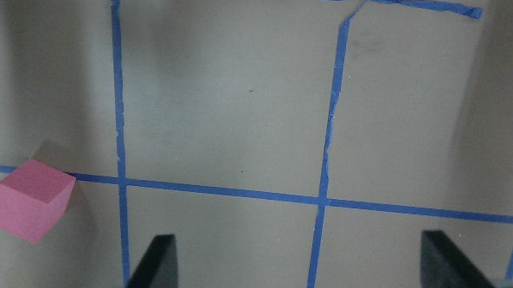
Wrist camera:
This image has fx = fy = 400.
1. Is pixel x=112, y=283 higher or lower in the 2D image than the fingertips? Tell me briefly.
Pixel x=112, y=283 is lower in the 2D image.
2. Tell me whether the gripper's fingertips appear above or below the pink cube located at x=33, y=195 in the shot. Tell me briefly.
In the shot, the gripper's fingertips are below the pink cube located at x=33, y=195.
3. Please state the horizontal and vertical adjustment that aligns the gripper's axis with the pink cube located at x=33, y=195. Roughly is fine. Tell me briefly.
You'd move 27 cm to the left and 8 cm down.
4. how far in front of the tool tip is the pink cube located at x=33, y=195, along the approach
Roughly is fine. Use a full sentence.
Along where the gripper points, the separation between its tips and the pink cube located at x=33, y=195 is 26 cm.
